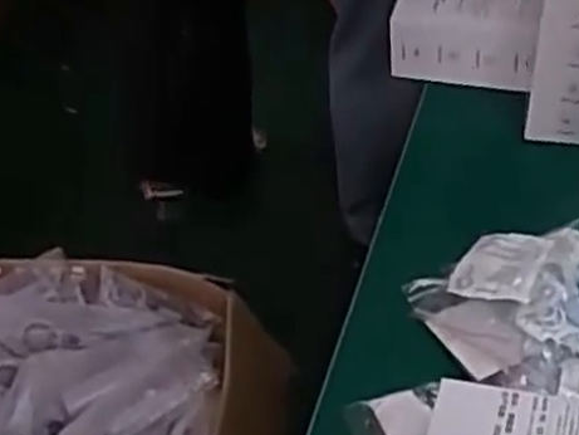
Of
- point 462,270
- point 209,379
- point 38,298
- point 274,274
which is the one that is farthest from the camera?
point 274,274

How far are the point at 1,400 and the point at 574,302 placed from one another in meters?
0.744

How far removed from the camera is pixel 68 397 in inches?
45.70

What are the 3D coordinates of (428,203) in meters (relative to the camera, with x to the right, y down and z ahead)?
(0.137, -0.014, 0.893)

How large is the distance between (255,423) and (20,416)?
10.93 inches

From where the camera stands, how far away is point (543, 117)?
0.833m

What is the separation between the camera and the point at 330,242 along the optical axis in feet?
6.397

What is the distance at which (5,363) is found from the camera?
1192mm

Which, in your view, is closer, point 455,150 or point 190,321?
point 455,150

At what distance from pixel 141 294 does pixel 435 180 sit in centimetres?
51.3

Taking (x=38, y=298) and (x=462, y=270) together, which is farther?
(x=38, y=298)

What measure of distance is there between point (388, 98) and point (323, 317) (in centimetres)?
70.6

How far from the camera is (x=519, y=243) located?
2.424ft

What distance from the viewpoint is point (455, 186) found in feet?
2.904

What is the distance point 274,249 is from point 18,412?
0.952 m

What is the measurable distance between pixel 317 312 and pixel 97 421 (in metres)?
0.977

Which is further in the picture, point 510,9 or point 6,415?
point 6,415

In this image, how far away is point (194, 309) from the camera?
49.94 inches

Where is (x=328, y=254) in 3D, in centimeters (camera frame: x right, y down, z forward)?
(8.5, 7.8, 197.1)

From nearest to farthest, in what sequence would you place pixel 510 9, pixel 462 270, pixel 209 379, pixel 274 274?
1. pixel 462 270
2. pixel 510 9
3. pixel 209 379
4. pixel 274 274

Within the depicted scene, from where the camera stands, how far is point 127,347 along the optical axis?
118.8 cm

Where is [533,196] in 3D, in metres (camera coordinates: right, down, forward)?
(0.226, -0.019, 0.833)

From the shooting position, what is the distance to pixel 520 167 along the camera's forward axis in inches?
33.76
